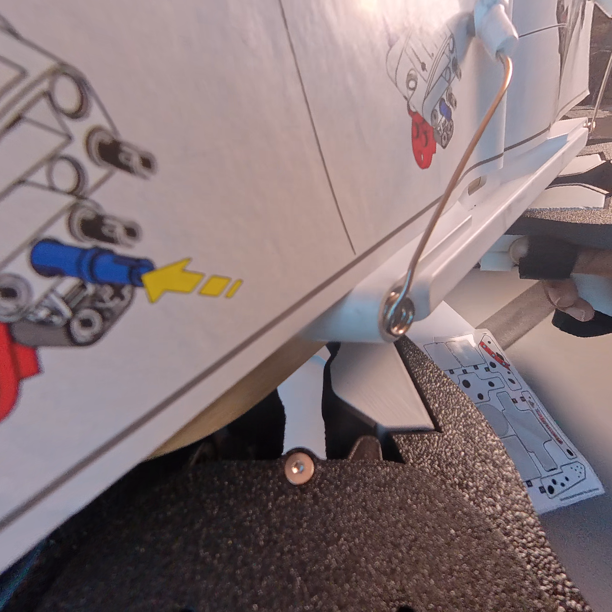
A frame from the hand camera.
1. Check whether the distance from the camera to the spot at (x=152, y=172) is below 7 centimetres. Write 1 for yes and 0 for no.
1
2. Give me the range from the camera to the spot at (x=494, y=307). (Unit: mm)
280 millimetres
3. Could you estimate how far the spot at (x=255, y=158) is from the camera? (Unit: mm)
41 millimetres
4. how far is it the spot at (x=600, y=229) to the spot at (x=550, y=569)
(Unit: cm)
15.3 centimetres
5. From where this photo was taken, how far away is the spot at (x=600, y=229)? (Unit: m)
0.124 metres
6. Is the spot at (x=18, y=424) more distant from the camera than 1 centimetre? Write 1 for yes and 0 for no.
1
